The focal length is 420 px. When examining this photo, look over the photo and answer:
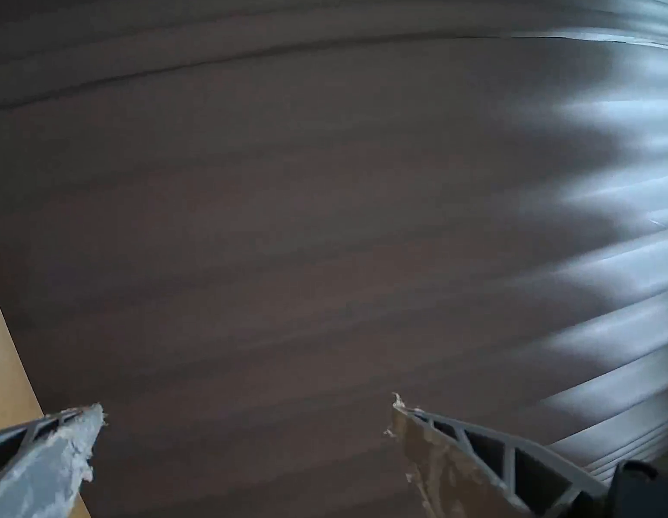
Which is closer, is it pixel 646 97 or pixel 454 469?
pixel 454 469

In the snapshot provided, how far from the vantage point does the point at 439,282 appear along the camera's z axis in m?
1.121

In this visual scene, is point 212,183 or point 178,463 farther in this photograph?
point 178,463

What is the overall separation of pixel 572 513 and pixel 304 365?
996 mm

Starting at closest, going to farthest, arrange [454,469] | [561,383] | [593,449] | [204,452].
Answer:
1. [454,469]
2. [204,452]
3. [561,383]
4. [593,449]

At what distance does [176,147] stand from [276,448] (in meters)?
0.784

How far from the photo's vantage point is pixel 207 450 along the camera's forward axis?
3.262ft

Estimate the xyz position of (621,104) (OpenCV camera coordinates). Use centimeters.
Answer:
(83.7, -44.9, 121.0)

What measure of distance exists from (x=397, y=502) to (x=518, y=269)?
2.542 feet

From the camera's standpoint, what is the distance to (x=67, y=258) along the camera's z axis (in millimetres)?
801

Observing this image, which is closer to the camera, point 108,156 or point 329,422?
point 108,156

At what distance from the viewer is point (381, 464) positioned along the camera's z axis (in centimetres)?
118.2

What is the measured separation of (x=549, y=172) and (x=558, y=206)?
103 mm

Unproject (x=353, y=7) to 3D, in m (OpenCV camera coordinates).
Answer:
(0.050, -0.526, 0.884)

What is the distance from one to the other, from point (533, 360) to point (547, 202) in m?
0.469

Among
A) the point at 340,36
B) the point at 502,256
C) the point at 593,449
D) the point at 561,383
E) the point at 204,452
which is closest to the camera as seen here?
the point at 340,36

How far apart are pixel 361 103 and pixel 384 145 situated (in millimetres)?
106

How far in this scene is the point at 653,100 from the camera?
1.259 m

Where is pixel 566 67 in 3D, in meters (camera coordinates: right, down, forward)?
(0.616, -0.500, 1.113)

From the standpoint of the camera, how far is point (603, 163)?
1.228 m

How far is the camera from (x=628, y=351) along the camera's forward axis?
1460mm

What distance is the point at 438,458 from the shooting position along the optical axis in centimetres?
9.1

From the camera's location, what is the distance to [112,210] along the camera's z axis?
0.813m
